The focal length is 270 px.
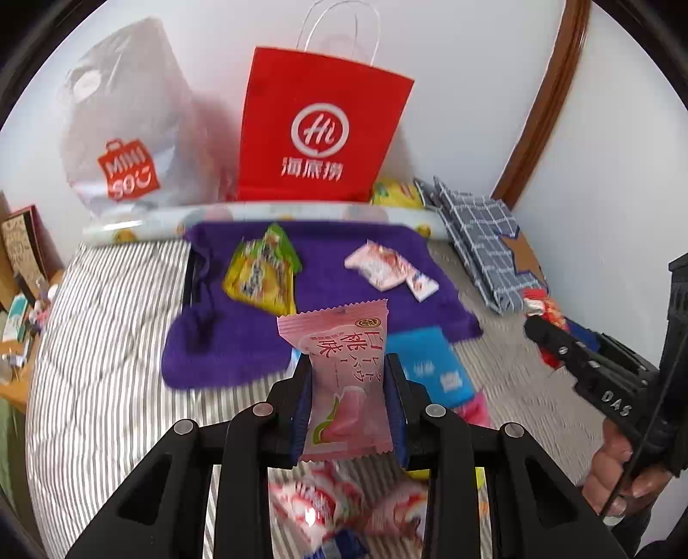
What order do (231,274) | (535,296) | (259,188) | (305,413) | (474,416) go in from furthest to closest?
(259,188), (231,274), (474,416), (535,296), (305,413)

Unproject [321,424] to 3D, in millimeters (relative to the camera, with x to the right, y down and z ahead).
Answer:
(-11, 55, 100)

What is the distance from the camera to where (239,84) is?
313mm

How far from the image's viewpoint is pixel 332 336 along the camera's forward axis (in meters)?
0.12

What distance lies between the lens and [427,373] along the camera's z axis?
21.7 cm

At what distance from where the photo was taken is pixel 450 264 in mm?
464

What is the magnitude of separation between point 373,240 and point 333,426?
0.35m

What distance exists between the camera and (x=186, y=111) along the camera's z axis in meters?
0.24

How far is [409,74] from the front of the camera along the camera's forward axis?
1.206ft

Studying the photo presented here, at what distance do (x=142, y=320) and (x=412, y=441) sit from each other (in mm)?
300

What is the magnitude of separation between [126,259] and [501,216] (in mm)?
750

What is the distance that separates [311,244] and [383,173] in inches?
11.16

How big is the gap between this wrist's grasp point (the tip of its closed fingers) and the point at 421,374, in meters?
0.11

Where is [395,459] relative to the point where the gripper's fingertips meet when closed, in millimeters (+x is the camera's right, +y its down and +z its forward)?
(45, 121, 79)

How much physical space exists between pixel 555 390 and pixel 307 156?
21.44 inches

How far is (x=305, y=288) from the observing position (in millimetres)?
322

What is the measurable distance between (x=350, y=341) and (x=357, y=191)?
364 mm

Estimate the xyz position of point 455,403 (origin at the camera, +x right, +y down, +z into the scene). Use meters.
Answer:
(0.095, 0.097, 0.206)

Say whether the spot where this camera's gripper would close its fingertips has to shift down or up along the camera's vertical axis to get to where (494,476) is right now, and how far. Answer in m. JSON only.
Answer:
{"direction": "down", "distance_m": 0.018}

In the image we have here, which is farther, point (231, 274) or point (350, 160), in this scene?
point (350, 160)

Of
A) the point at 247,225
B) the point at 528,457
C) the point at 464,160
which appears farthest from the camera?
the point at 464,160

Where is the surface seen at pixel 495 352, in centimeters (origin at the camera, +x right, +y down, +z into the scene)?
(21.6, 8.8, 33.9)

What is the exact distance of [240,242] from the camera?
12.93 inches

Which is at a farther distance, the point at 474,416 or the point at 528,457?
the point at 474,416

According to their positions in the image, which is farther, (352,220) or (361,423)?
(352,220)

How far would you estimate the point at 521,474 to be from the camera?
4.3 cm

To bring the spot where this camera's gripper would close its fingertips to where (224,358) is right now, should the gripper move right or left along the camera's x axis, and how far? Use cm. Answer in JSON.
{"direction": "left", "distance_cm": 10.3}
